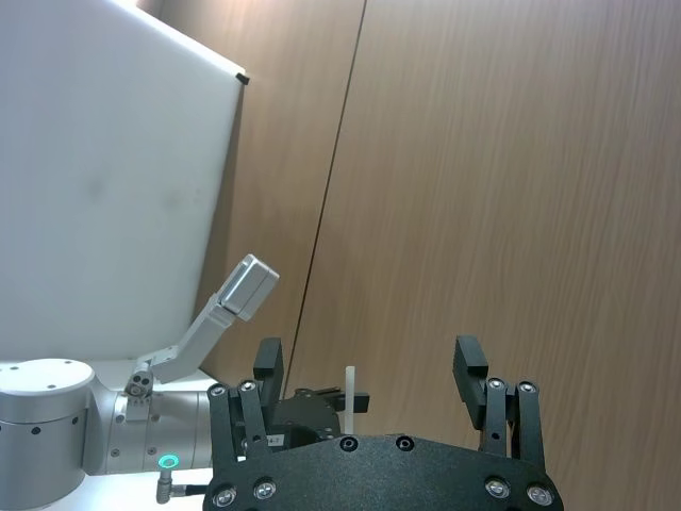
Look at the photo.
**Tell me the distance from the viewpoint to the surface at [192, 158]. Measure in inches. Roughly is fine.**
I'd say 34 inches.

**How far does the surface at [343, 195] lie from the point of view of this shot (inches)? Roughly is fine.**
Its depth is about 27 inches.

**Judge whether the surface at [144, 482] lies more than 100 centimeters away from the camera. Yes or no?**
no

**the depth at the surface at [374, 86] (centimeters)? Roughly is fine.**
The depth is 68 centimeters.

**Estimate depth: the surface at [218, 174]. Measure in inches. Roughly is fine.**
The surface at [218, 174] sits about 36 inches away.

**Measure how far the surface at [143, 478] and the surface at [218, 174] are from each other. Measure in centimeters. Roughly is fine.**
roughly 61 centimeters

